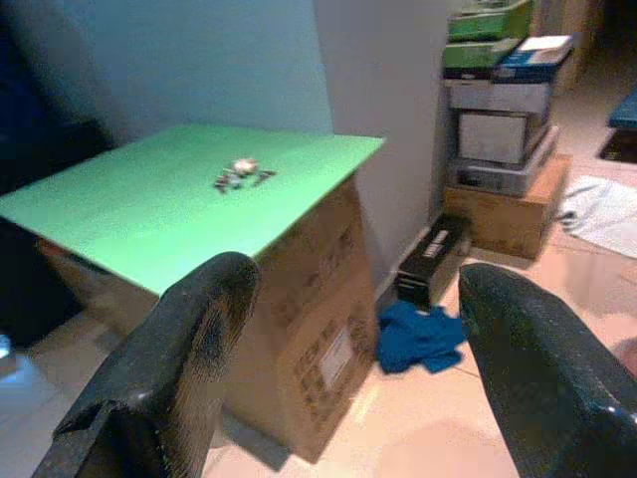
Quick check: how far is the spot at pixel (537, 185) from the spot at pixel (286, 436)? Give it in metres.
0.902
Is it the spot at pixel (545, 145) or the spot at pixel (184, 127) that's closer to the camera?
spot at pixel (184, 127)
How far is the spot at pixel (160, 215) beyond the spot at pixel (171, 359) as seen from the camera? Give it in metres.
0.533
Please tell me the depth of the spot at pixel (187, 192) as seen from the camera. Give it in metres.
0.646
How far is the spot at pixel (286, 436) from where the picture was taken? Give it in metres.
0.806
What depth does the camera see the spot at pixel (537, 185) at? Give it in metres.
1.103
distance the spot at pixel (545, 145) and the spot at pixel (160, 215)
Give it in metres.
1.076
